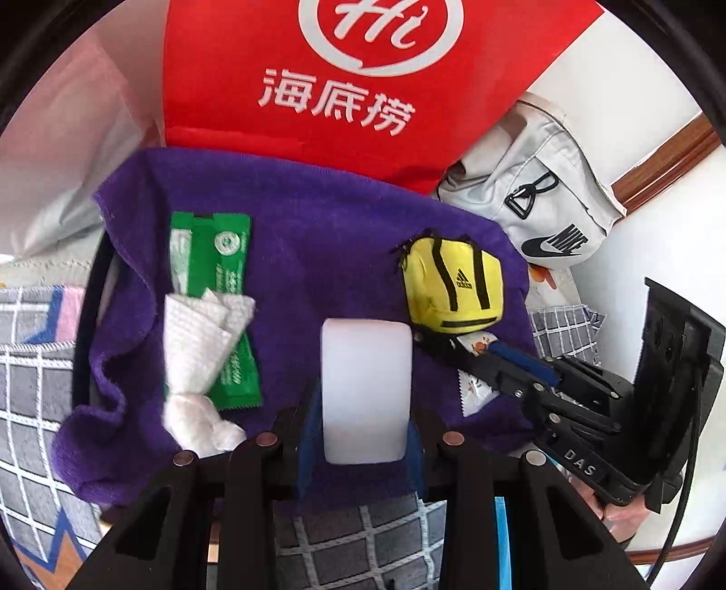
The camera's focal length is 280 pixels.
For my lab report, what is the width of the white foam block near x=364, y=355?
3.1 cm
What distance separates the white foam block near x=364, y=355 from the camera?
9.4 cm
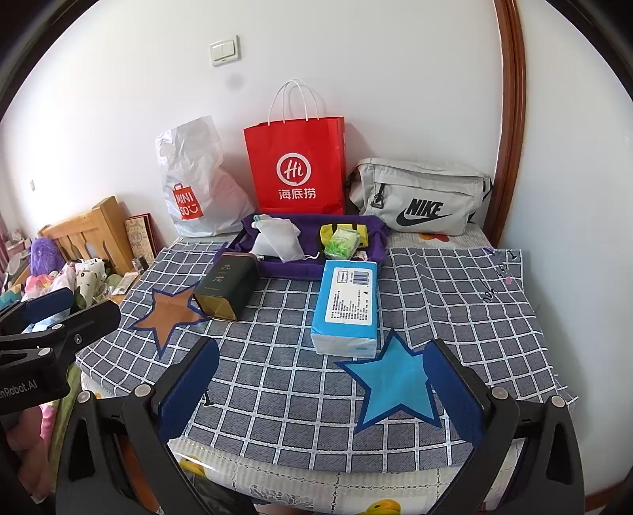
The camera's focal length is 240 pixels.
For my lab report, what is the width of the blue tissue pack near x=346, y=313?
8.8 cm
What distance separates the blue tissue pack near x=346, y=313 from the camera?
33.5 cm
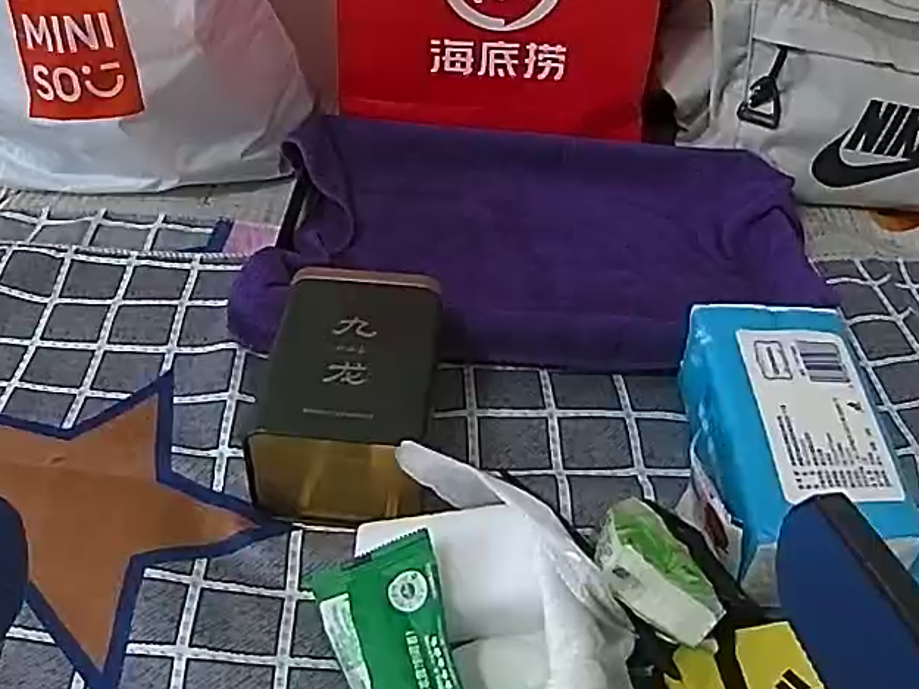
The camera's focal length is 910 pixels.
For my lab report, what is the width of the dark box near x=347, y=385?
7.6 cm
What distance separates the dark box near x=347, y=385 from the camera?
40.4 cm
